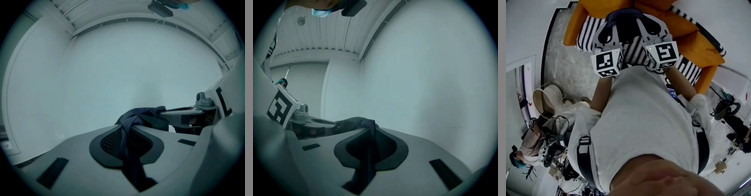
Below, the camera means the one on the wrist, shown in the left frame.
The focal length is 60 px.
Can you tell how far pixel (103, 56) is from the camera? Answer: Roughly 683 millimeters
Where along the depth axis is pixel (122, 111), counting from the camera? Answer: Roughly 591 millimeters
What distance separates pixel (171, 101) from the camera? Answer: Roughly 532 millimeters
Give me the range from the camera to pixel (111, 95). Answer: Roughly 621 millimeters
